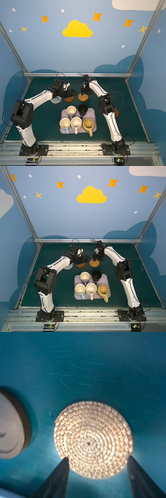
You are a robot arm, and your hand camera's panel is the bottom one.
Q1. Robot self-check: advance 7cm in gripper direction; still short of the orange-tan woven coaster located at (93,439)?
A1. No.

